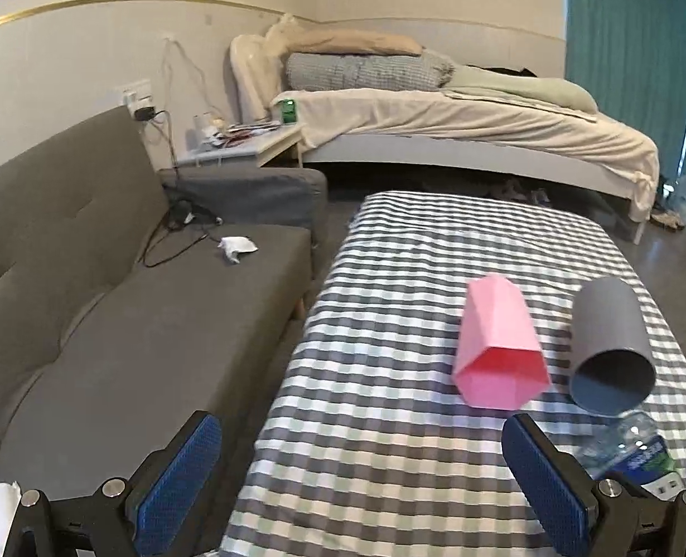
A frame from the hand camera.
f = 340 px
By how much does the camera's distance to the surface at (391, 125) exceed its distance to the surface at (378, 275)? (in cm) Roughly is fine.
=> 112 cm.
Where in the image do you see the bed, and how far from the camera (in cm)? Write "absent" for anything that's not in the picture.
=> (457, 121), 138 cm
